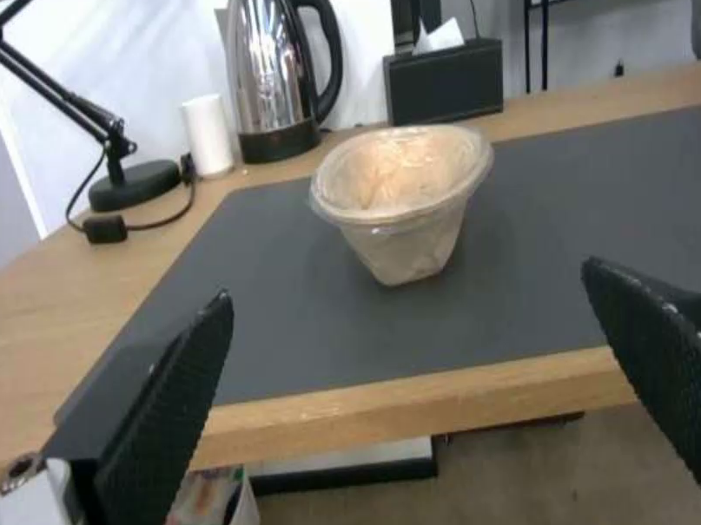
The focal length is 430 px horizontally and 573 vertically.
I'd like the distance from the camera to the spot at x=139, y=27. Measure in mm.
Seen from the camera, the spot at x=139, y=27 lies at a depth of 811 millimetres.
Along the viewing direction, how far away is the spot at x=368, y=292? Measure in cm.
From where the picture was taken, the spot at x=368, y=292 is about 32.3 centimetres away.
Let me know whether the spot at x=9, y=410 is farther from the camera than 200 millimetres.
yes
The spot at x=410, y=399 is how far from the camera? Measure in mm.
The spot at x=410, y=399 is at a depth of 217 millimetres.
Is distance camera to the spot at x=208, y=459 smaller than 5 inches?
no
